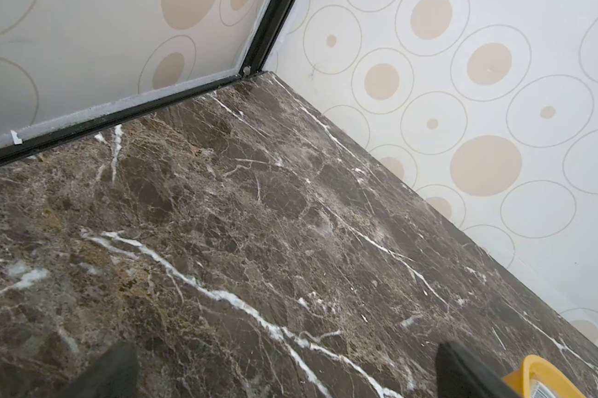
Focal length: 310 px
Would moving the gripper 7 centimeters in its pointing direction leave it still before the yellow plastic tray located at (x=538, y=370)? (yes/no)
Yes
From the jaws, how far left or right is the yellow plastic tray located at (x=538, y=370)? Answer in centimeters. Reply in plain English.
For the yellow plastic tray located at (x=538, y=370): 22.9 centimeters to the right.
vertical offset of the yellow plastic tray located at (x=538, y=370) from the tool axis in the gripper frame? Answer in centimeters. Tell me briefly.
That's 17.7 centimeters down, gripper frame.
